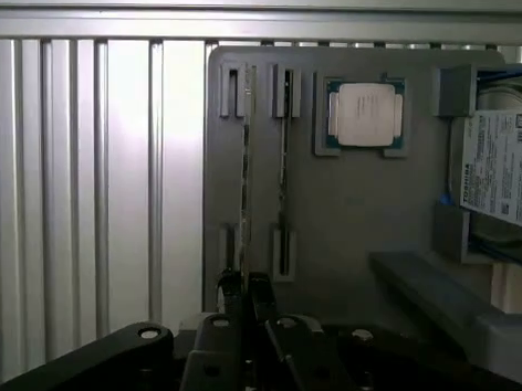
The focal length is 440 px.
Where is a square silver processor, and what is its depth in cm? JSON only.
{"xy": [364, 108], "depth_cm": 28.8}
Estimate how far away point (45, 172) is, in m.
0.316
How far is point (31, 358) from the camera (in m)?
0.323
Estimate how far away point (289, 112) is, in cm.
28.3
